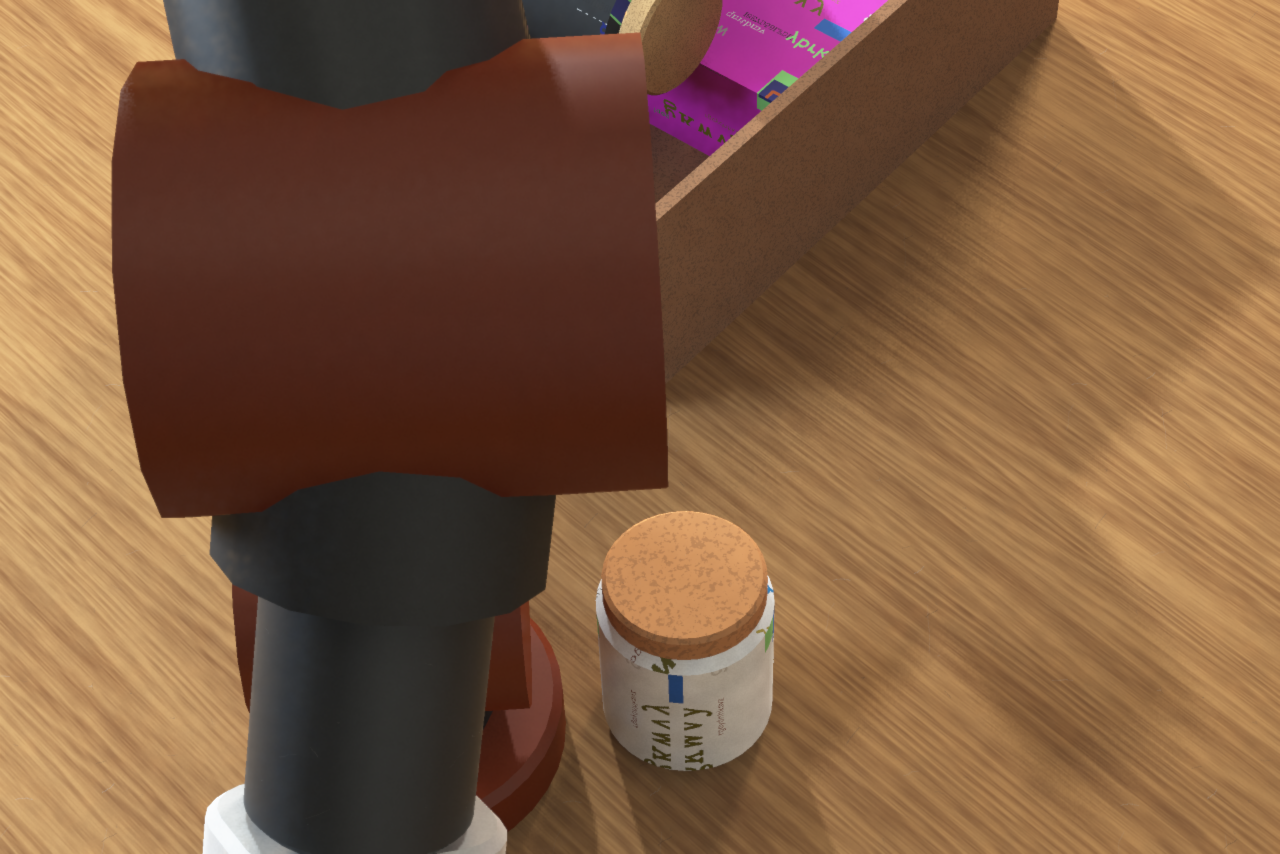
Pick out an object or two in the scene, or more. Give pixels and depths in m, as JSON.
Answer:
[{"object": "jar", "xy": [686, 640], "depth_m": 1.033}]

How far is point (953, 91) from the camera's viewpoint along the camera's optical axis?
1.366m

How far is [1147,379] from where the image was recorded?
1.251 meters

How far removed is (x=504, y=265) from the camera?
1.702ft

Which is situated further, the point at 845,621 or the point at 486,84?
the point at 845,621

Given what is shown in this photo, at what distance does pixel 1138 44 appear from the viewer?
4.644 feet

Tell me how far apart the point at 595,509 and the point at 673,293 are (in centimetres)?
11.4

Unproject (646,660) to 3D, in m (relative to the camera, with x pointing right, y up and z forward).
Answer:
(0.003, -0.099, 1.048)

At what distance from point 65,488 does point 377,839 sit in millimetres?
681

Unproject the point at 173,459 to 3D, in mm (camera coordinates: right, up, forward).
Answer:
(-101, -7, 534)

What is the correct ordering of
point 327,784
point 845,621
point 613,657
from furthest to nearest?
1. point 845,621
2. point 613,657
3. point 327,784

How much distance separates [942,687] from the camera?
1134mm

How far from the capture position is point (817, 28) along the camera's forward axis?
1326 millimetres

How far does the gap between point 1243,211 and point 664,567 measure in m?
0.451

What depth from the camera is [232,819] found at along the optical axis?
0.605m

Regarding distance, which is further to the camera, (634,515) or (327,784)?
(634,515)

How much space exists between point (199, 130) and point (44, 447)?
74.7 cm

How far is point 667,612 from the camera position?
104.2 centimetres
